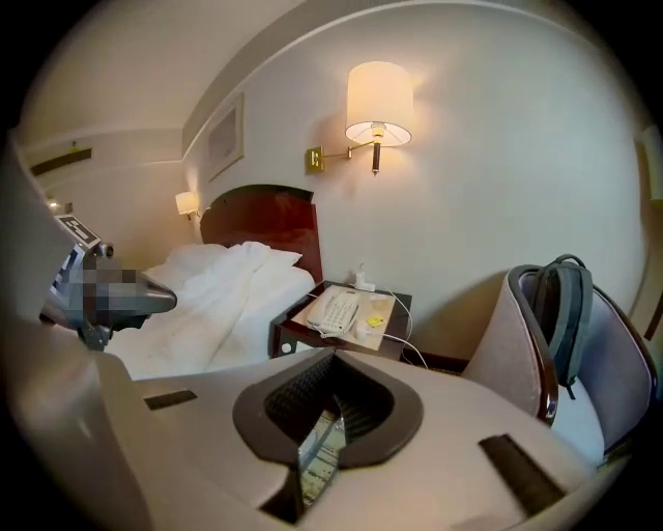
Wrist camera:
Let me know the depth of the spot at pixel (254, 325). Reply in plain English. That's 58.0cm.
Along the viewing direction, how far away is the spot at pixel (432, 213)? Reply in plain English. Close to 57.8cm.
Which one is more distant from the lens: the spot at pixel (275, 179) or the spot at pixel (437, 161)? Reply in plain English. The spot at pixel (275, 179) is the more distant one.
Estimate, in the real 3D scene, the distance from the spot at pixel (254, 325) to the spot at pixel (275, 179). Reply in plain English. Roughly 87.7cm.
